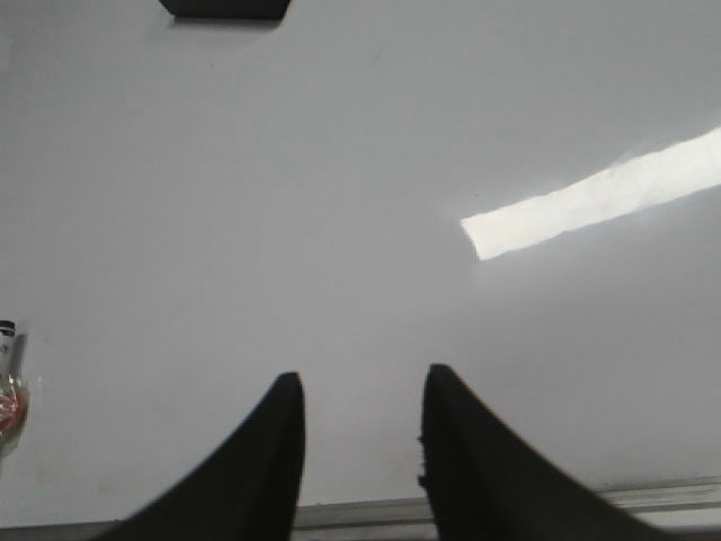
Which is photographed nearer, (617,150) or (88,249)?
(617,150)

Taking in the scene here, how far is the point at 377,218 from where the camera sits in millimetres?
323

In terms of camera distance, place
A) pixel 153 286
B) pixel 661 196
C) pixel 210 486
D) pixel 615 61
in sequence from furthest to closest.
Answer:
pixel 153 286 > pixel 615 61 > pixel 661 196 > pixel 210 486

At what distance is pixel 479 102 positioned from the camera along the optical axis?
0.313 meters

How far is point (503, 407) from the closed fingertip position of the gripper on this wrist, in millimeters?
166

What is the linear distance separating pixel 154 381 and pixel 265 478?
0.316 meters

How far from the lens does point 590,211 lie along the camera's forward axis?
0.271 m

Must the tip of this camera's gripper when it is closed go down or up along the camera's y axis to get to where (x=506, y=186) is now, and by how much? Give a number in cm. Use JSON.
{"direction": "up", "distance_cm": 7.0}

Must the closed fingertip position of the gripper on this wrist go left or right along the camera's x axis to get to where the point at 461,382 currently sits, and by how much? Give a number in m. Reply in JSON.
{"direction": "right", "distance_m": 0.018}

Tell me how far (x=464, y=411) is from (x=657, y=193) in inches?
8.40

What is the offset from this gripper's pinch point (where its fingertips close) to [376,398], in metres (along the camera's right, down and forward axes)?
(0.006, 0.042, 0.176)

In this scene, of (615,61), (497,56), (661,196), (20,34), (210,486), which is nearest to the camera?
(210,486)

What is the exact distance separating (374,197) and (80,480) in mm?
266

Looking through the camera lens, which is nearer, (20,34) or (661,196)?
(661,196)

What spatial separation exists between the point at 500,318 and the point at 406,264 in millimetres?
61

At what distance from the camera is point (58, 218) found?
0.458m

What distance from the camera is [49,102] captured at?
0.520m

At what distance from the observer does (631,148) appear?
270 millimetres

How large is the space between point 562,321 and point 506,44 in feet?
0.530

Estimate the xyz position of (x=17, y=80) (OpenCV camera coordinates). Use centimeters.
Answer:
(-34.9, -17.9, 55.8)

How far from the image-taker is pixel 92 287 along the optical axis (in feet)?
1.360

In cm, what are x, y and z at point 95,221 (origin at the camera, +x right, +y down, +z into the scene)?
(-21.2, -2.9, 43.6)

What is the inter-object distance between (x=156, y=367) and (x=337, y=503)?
15.7 cm

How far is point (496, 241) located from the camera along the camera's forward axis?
288 millimetres

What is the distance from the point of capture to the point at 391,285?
0.307 metres

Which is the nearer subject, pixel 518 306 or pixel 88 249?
pixel 518 306

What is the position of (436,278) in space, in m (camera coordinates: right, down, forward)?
(0.039, 0.011, 0.297)
